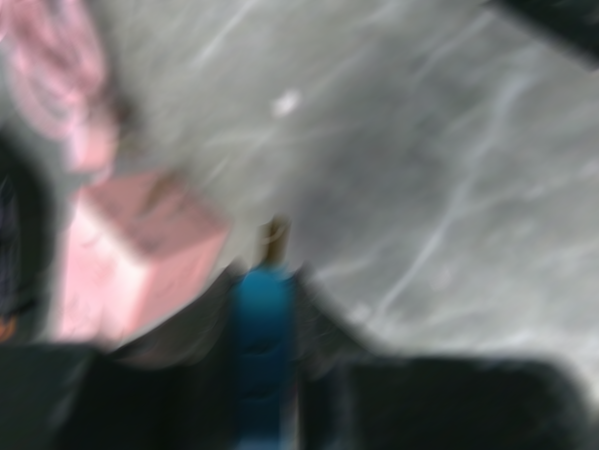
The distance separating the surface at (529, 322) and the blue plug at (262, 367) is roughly 4.4 inches.
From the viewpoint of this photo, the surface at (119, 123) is 9.9 inches away.
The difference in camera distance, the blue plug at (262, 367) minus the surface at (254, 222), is -4.5 inches.
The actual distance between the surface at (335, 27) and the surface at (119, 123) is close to 6.1 inches.
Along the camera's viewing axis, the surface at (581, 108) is 5.2 inches out.
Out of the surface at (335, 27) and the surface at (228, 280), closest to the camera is the surface at (228, 280).
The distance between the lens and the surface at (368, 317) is 7.8 inches.
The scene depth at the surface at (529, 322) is 6.3 inches.
